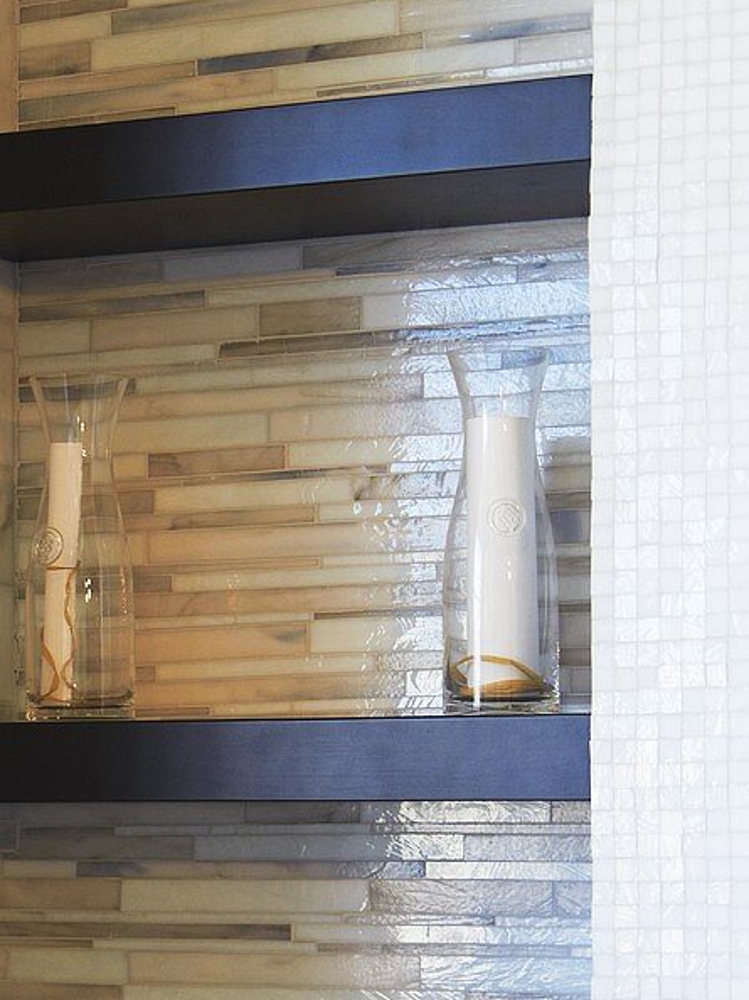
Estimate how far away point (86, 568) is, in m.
1.785
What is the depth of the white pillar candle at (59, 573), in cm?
178.2
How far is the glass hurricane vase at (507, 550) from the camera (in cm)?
162.9
